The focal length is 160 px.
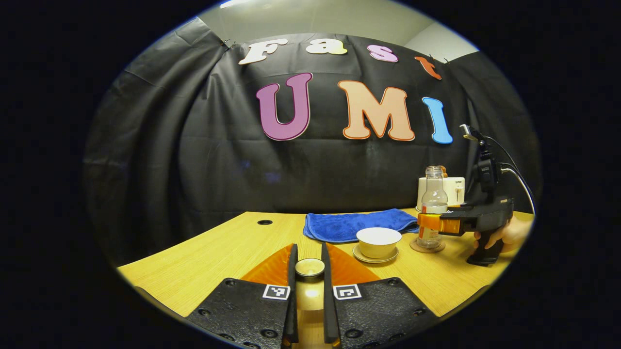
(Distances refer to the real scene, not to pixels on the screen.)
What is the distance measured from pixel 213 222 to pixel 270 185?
32.4 centimetres

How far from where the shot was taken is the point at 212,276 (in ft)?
0.545

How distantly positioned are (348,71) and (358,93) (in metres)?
0.171

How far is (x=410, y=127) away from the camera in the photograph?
0.560m

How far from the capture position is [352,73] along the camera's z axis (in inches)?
22.28

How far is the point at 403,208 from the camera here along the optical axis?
604 mm

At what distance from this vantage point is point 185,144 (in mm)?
483

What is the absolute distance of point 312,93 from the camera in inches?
22.77

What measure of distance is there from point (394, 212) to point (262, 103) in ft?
2.379

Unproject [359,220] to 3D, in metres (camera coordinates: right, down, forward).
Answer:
(0.142, 0.138, 0.409)

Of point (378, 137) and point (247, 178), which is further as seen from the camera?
point (247, 178)

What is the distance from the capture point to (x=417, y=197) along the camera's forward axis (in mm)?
584

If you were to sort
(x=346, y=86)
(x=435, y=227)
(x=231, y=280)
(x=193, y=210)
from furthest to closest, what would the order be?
(x=346, y=86), (x=193, y=210), (x=435, y=227), (x=231, y=280)

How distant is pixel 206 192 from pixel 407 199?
87.6 cm

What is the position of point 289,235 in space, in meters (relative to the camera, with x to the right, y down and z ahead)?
(-0.054, 0.178, 0.392)

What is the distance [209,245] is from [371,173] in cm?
61.5

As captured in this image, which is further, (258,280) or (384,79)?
(384,79)

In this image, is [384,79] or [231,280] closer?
[231,280]

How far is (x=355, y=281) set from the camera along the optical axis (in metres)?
0.073

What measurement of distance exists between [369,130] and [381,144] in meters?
0.080

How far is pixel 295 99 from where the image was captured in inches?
20.06

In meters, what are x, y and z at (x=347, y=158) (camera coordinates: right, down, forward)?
(0.148, -0.086, 0.595)

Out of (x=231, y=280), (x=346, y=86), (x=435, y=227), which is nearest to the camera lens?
(x=231, y=280)
